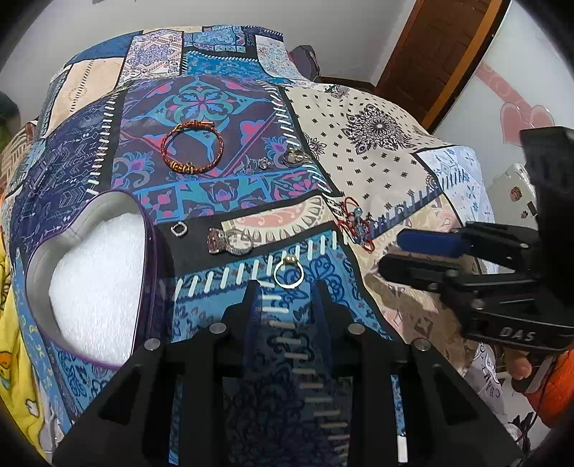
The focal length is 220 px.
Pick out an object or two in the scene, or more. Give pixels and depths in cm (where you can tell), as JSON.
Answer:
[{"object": "orange-red bracelet", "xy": [192, 147]}, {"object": "patchwork bedspread", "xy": [377, 151], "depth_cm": 22.1}, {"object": "gold ring", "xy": [288, 275]}, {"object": "silver ring", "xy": [230, 241]}, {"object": "purple heart-shaped box", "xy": [97, 277]}, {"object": "small square ring", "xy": [178, 229]}]

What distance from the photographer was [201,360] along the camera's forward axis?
0.059 meters

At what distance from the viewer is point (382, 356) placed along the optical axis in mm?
61

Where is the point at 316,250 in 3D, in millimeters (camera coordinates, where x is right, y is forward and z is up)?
(20, 152, -13)

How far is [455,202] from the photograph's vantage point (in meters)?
0.183

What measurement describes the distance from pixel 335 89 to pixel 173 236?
33.1 cm

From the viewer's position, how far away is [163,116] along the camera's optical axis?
6.97 inches

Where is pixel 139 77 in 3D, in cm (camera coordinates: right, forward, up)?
(-34.2, 32.4, 35.3)

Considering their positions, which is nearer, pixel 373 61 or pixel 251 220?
pixel 251 220

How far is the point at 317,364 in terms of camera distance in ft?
0.357

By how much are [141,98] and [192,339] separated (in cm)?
25.5

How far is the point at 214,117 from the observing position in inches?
7.55

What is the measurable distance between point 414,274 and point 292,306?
0.241 feet

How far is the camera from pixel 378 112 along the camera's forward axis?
25.2 centimetres

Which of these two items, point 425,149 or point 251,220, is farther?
point 425,149

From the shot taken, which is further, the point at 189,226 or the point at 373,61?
the point at 373,61

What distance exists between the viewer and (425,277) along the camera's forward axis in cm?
10.3
